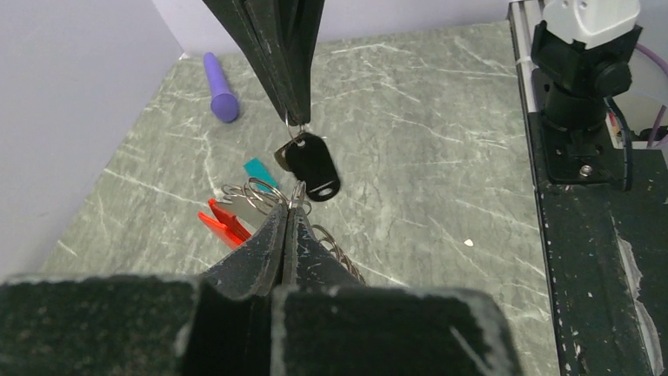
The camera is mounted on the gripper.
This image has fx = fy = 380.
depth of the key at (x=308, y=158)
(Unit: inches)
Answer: 7.2 inches or so.
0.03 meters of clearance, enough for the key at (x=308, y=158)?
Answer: Yes.
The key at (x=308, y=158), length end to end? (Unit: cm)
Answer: 3.6 centimeters, roughly.
